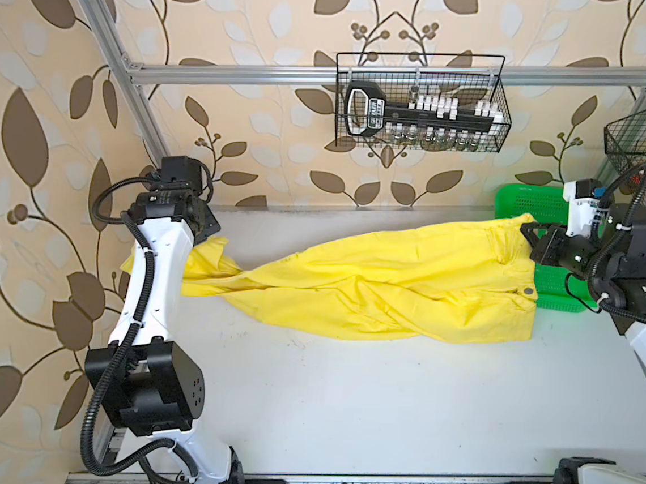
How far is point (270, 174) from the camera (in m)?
1.178
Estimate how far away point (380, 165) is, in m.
1.149
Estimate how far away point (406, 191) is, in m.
1.229
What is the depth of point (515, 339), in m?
0.924
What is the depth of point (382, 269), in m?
0.987
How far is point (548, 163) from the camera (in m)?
1.141
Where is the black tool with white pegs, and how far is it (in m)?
(368, 111), 0.857 m
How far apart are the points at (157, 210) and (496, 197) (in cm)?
89.7
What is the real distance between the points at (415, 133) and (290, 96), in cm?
31.8
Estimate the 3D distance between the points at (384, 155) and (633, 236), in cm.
69.8
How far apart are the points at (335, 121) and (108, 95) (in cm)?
51.2
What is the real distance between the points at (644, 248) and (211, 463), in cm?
67.2
